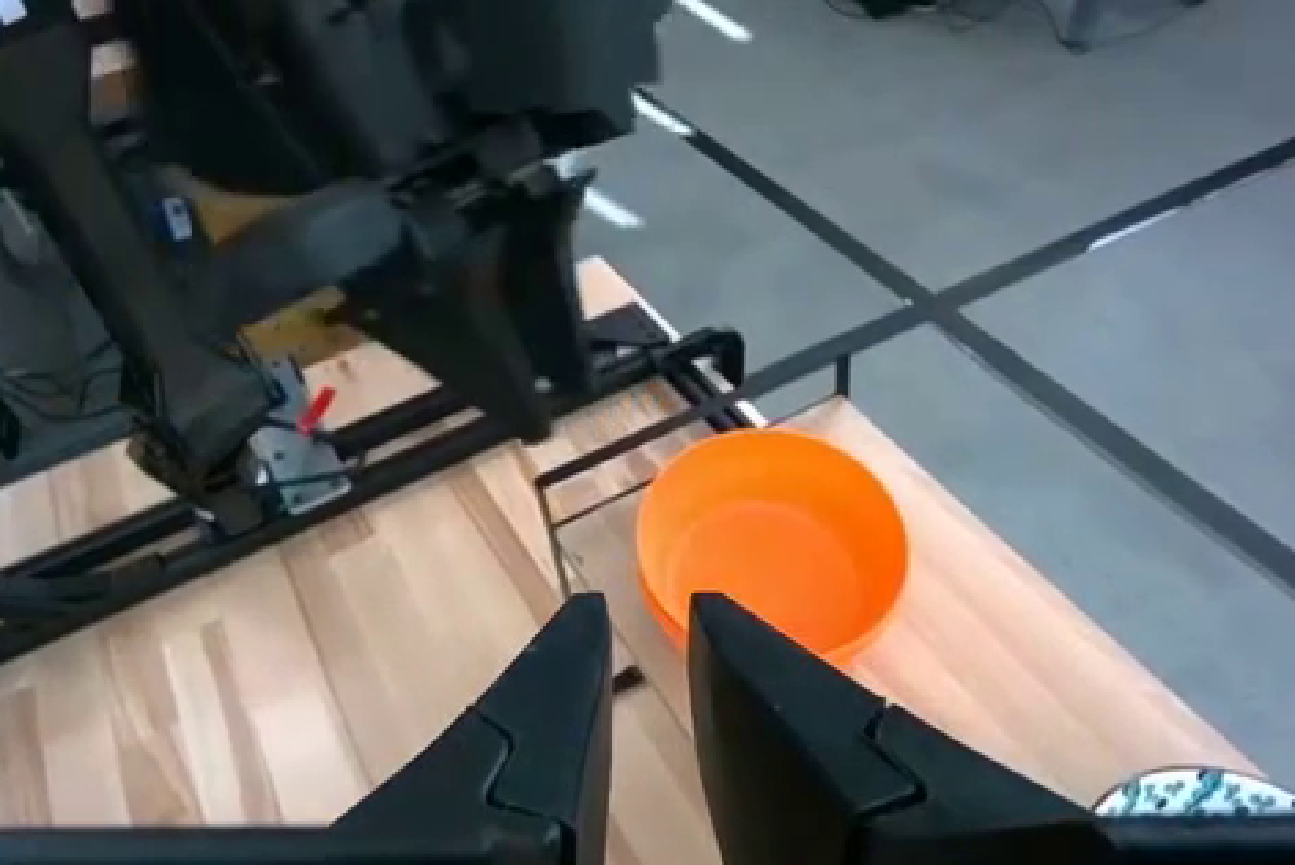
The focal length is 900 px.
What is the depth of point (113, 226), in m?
0.489
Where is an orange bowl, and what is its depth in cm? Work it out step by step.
Position in the image: (766, 520)
Endpoints: (637, 527), (906, 559)
Apparent span = sqrt((906 - 637)**2 + (559 - 527)**2) = 271 px
Real span ~ 12.2 cm
Depth = focal length * real span / apparent span = 900 * 12.2 / 271 = 40.5 cm
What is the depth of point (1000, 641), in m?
0.424
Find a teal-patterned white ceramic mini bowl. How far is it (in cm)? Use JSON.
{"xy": [1186, 792], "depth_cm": 31.7}
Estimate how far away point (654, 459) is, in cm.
72.0
